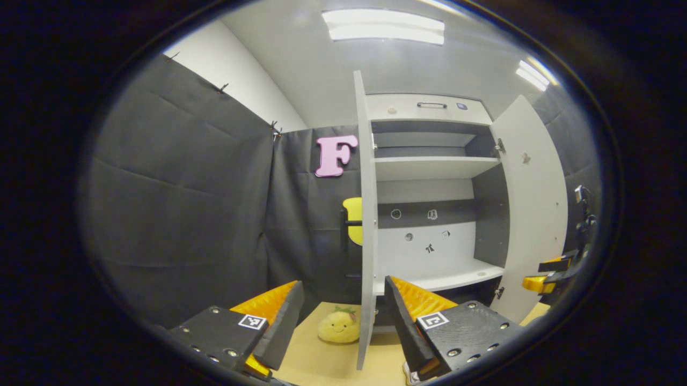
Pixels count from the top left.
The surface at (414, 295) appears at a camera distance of 3 inches.
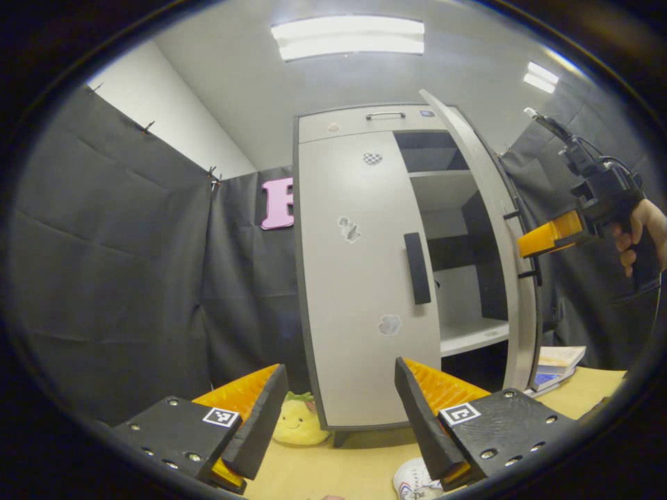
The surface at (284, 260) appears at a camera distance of 43 inches.
